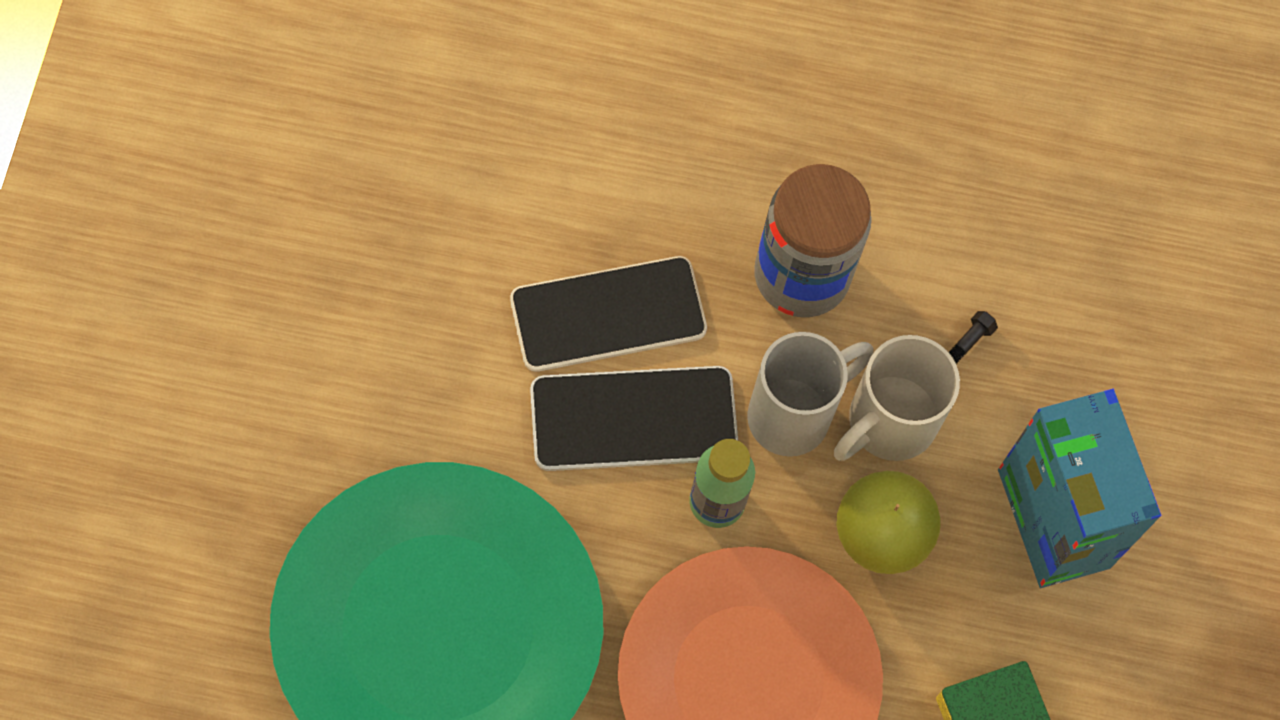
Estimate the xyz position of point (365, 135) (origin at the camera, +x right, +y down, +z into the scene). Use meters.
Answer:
(-0.227, -0.185, 1.924)

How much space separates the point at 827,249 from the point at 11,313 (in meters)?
0.651

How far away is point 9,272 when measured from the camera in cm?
186.8

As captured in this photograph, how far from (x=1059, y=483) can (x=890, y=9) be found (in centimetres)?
49.0

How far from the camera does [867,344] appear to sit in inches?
70.62

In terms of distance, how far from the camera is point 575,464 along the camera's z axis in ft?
6.003

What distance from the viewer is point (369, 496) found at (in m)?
1.802

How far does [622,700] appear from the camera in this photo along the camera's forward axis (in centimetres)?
175.9

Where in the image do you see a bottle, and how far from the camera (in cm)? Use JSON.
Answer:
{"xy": [722, 484], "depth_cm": 173.9}

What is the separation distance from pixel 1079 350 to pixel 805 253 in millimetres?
272

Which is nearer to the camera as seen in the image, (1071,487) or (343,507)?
(1071,487)

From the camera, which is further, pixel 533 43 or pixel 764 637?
pixel 533 43

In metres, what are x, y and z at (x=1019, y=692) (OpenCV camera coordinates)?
(0.287, 0.252, 1.763)

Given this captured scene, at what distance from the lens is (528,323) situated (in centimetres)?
186.7

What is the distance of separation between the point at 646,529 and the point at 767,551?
0.097m

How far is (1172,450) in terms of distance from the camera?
186.7 cm

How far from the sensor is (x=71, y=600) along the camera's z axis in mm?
1782

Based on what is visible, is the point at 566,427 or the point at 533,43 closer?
the point at 566,427

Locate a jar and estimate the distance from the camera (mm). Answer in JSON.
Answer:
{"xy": [812, 240], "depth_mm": 1761}
